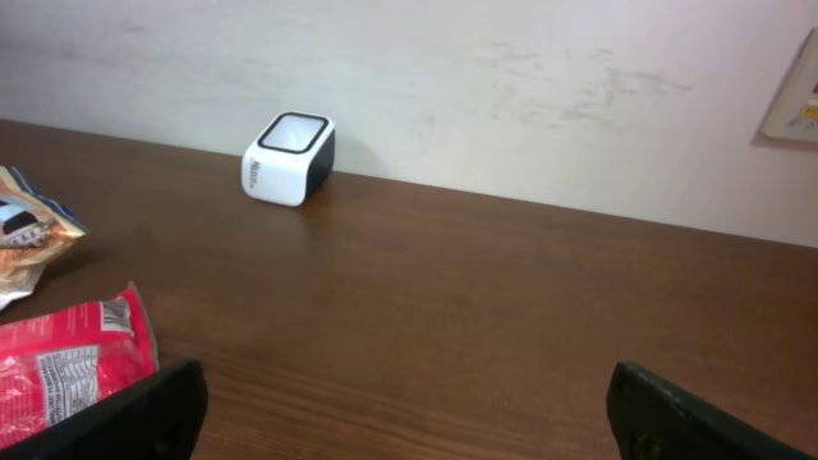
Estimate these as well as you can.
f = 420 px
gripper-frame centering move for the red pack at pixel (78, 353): left by 197 mm / down by 100 mm
